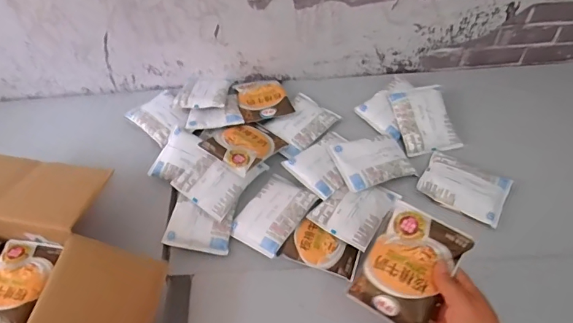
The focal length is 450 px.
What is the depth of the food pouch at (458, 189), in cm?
72.1
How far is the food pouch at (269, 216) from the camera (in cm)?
70.1
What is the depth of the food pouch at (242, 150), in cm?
75.8
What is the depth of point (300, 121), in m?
0.804
